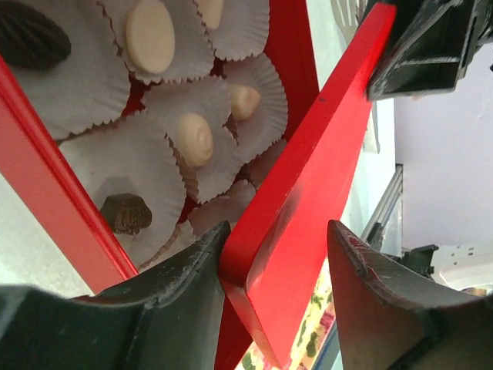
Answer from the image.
the chocolate @ <125, 211> camera range	188 millimeters
the chocolate @ <125, 211> side relative to gripper (left/right)	left
sideways move to the red box @ <274, 250>	1 millimeter to the left
